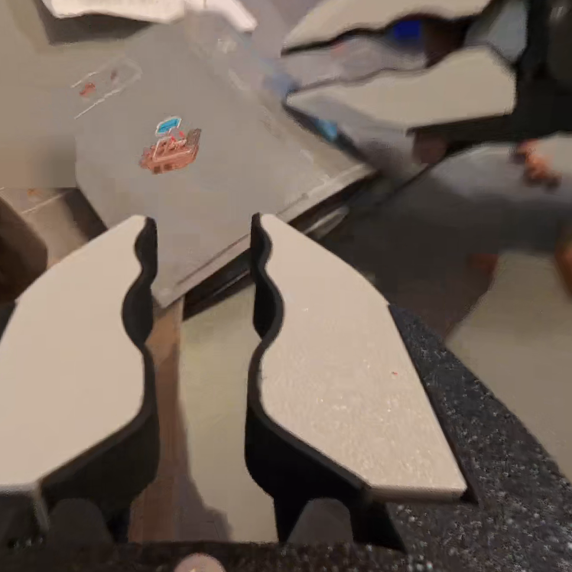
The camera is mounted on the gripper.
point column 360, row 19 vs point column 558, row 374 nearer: point column 360, row 19
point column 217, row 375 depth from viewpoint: 21 cm
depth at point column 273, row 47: 33 cm
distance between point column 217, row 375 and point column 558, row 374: 19 cm
